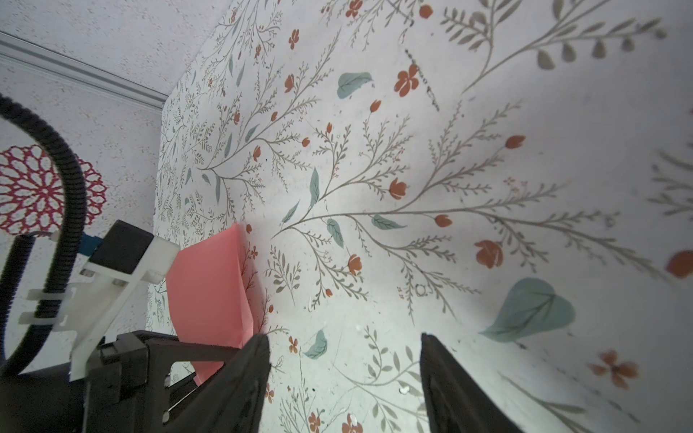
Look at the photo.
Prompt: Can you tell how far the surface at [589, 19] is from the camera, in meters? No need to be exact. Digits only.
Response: 0.09

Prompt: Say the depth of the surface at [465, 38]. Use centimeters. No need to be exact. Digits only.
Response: 12

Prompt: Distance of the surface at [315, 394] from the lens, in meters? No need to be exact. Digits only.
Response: 0.17

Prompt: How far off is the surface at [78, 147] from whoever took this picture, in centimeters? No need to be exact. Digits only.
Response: 51

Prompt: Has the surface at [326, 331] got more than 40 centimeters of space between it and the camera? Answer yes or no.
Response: no

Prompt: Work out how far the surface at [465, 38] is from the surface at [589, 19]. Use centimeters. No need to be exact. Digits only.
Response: 5

